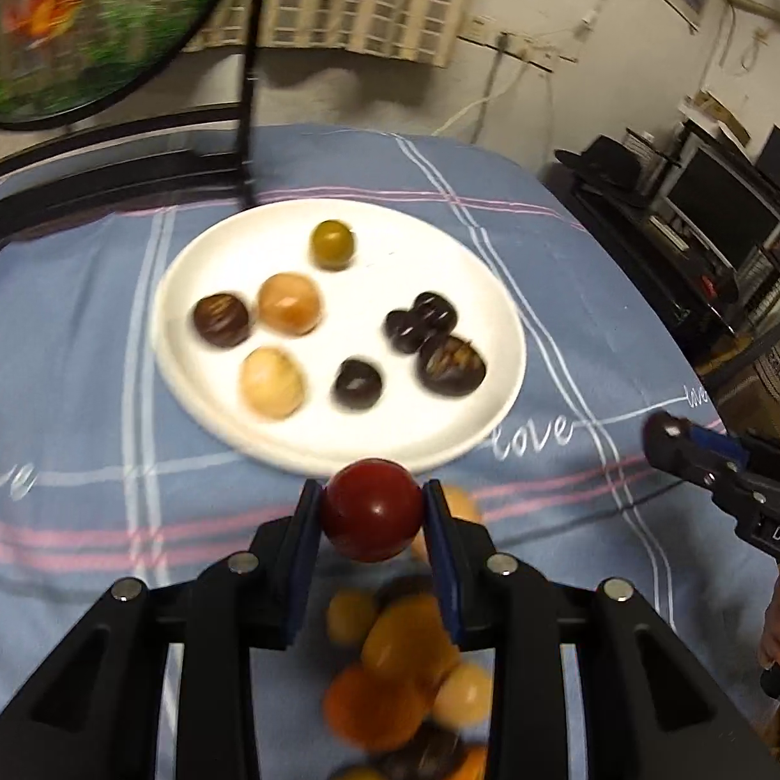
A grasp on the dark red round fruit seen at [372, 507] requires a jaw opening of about 0.03 metres.
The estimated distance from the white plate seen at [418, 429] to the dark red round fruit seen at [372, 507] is 0.14 metres.
